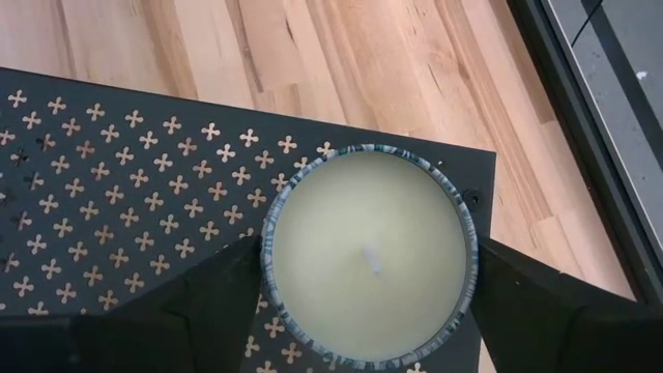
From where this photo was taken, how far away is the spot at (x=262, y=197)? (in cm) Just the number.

13.6

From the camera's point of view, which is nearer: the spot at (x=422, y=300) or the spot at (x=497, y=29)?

spot at (x=422, y=300)

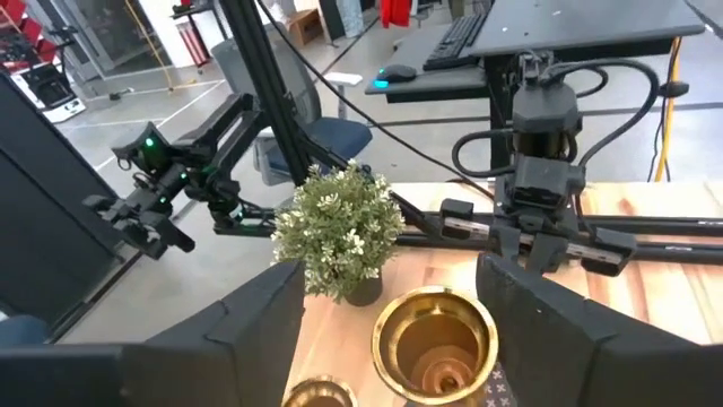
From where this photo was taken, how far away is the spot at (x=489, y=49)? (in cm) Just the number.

90.4

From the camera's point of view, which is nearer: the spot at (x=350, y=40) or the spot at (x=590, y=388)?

spot at (x=590, y=388)

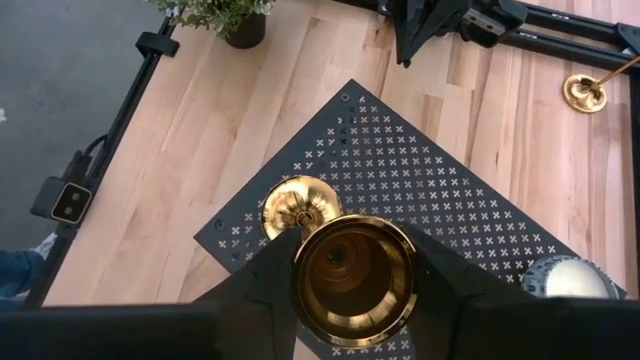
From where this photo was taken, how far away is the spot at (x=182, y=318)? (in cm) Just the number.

3.4

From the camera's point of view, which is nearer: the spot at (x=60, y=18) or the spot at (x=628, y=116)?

spot at (x=628, y=116)

